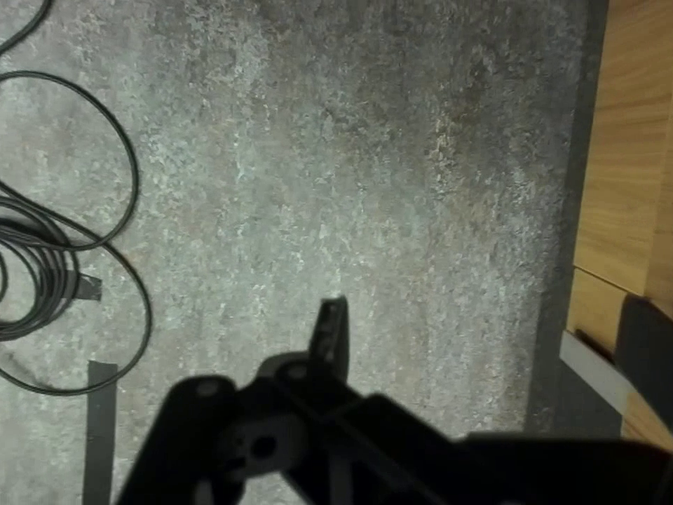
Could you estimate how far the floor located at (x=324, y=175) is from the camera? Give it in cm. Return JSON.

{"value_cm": 86.8}

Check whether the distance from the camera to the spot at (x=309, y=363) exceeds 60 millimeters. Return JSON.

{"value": true}

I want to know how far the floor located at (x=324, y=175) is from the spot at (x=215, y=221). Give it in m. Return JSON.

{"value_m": 0.199}

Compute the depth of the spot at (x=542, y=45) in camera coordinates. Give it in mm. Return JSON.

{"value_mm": 824}

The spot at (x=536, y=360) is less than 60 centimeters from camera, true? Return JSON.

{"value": false}

